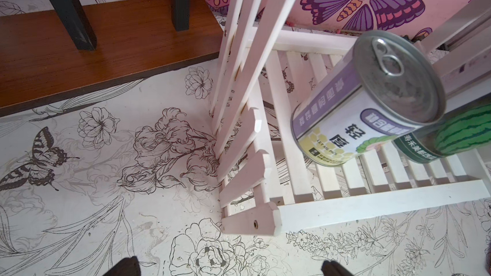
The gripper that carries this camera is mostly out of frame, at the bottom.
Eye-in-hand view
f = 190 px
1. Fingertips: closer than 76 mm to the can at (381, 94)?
no
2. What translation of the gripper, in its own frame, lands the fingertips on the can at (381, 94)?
right: 97 mm; up: 67 mm; forward: 68 mm
